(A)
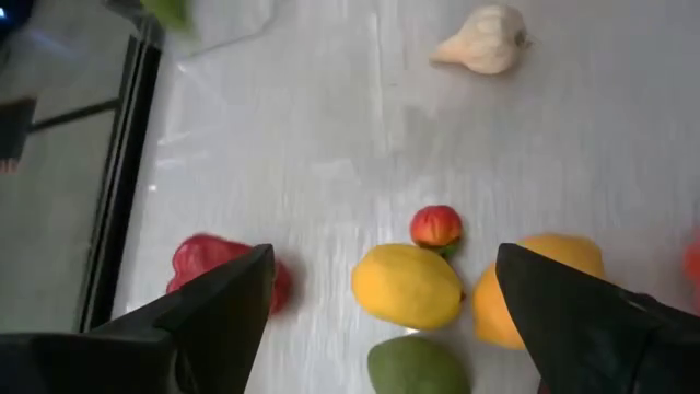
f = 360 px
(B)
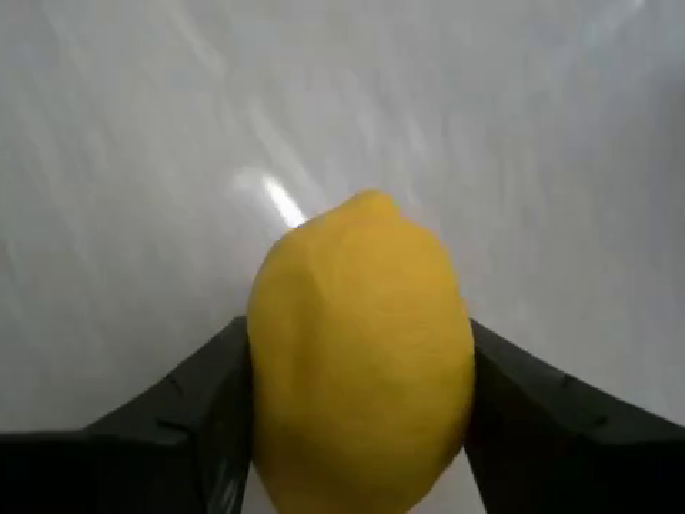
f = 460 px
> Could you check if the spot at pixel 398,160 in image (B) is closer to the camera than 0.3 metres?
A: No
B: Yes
B
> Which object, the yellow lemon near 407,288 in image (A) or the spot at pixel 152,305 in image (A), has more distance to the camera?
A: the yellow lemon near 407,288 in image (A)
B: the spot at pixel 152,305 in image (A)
A
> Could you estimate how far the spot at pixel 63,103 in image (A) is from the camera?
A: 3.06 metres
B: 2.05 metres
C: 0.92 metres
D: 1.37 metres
B
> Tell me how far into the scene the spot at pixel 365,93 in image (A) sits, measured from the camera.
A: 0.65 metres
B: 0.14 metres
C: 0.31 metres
C
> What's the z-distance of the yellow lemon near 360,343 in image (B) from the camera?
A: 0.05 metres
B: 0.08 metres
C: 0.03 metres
B
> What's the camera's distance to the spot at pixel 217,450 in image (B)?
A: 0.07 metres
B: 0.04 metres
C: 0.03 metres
A
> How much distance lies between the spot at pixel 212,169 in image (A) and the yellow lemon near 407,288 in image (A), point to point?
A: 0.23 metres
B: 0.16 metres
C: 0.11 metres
A
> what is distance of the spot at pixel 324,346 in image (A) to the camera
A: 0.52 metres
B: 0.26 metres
B
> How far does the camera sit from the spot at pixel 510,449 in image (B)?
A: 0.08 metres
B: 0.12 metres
A
